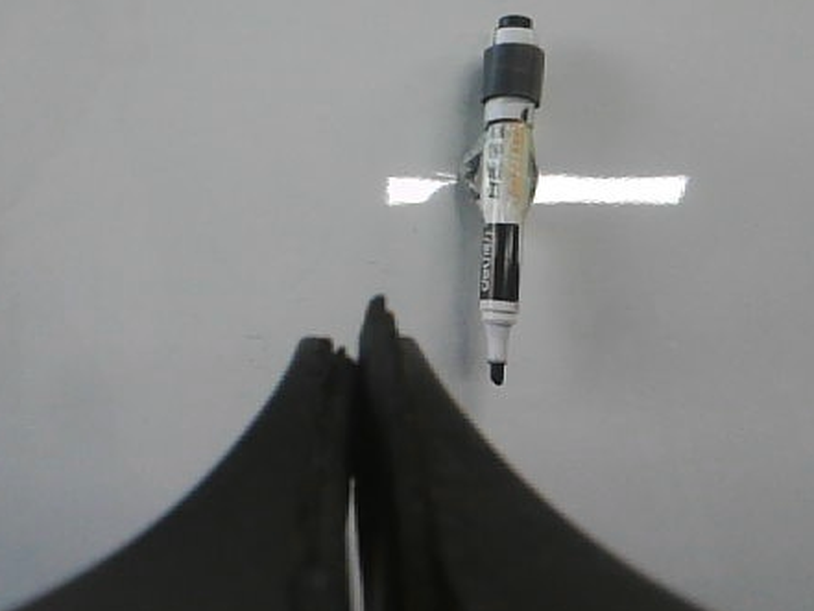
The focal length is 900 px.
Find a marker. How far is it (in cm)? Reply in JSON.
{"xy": [501, 167], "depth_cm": 34.2}
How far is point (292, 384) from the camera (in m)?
0.112
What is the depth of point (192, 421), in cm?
35.0
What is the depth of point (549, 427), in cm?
35.5
